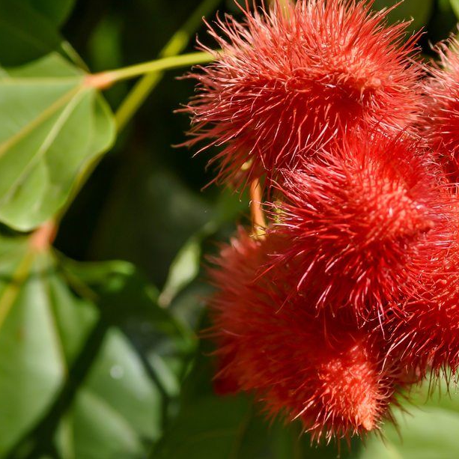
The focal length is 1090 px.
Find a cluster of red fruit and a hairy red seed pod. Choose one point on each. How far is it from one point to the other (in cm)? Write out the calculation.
Cluster of red fruit: at (412, 200), depth ~ 19.6 cm
Hairy red seed pod: at (301, 80), depth ~ 20.3 cm
Offset across the image ~ 3.0 cm
Depth offset = 20.3 - 19.6 = 0.7 cm
Distance = sqrt(offset across the image**2 + depth offset**2) = sqrt(3.0**2 + 0.7**2) = 3.1 cm
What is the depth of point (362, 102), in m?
0.20
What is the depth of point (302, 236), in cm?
20.0
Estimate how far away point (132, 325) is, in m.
0.30
